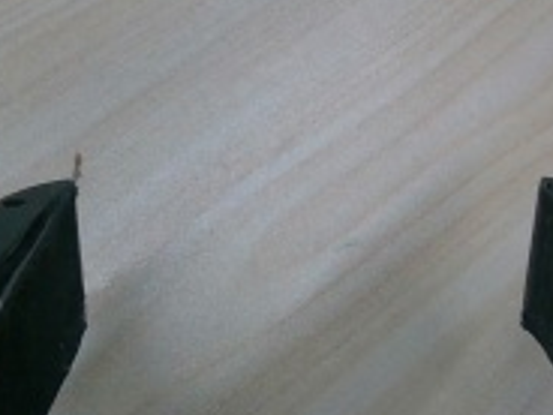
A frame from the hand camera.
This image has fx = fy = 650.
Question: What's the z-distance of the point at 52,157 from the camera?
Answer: Estimated at 12.7 cm.

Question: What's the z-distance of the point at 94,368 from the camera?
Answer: Estimated at 11.3 cm.

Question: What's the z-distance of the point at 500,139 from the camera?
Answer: Estimated at 13.4 cm.

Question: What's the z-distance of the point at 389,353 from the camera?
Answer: Estimated at 11.7 cm.

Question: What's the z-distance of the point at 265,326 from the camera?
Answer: Estimated at 11.7 cm.

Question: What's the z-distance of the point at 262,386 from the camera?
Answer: Estimated at 11.4 cm.

